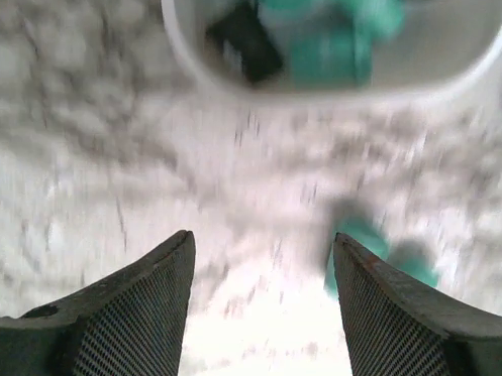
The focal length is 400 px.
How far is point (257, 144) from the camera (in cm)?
24.8
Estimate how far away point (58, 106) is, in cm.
23.8
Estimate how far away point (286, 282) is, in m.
0.26
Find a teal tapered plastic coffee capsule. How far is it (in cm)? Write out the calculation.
Position in the image: (331, 56)
Endpoints: (290, 55), (372, 55)
Size in the image = 372 - 290 = 82 px
Actual size ≈ 4.4 cm
Depth = focal length · actual size / size in the image = 400 · 4.4 / 82 = 21.5 cm
